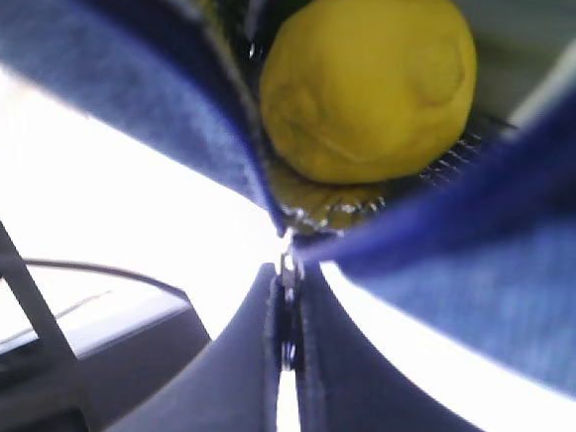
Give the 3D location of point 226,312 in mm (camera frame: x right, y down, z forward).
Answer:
(-29, 46, 233)

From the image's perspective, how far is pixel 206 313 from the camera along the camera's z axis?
0.785 feet

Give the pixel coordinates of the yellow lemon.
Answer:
[370,84]

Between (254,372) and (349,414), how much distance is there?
1.7cm

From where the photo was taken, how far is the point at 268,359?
79 mm

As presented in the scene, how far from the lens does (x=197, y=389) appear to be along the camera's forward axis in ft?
0.230

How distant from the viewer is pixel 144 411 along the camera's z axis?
0.065 meters

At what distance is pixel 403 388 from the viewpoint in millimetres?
70

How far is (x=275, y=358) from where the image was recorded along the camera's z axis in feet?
0.272

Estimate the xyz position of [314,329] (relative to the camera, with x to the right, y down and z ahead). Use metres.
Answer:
(0.005, 0.020, 0.088)

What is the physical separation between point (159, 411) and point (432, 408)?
35 mm

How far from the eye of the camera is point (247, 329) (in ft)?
0.287

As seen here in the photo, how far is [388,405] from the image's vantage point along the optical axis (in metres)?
0.065
